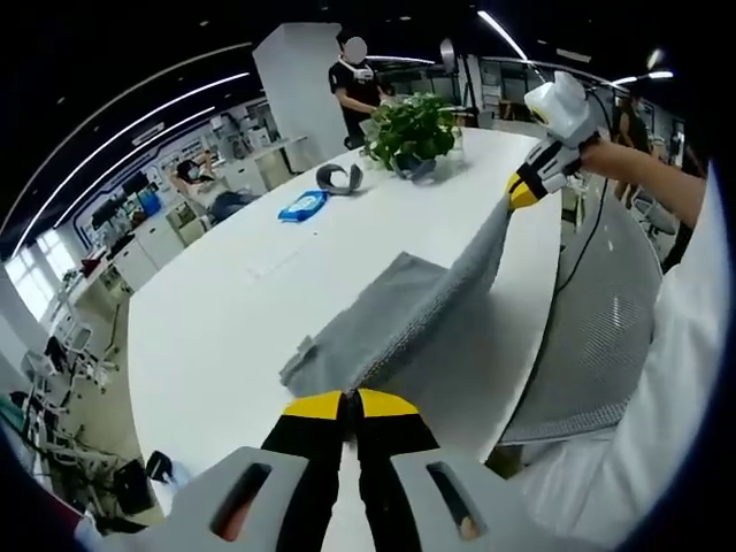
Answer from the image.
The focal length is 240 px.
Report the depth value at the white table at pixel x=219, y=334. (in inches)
18.1
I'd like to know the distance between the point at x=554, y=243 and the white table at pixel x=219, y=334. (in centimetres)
79.9
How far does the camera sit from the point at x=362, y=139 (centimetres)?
156.1
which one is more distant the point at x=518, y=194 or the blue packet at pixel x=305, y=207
blue packet at pixel x=305, y=207
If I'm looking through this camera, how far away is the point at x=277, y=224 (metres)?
0.780
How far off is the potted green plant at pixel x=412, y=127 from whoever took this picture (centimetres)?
72.1
